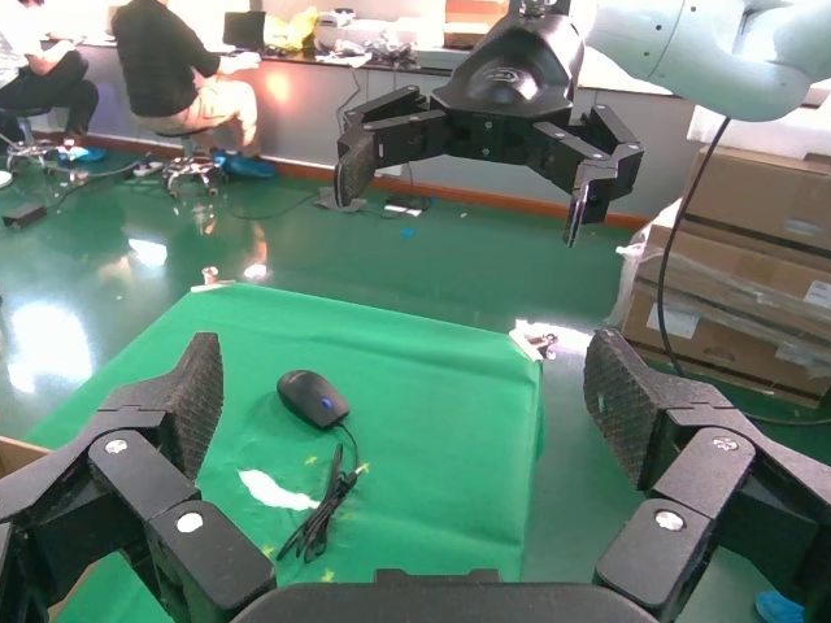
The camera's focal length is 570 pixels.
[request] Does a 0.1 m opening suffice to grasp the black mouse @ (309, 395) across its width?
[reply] Yes.
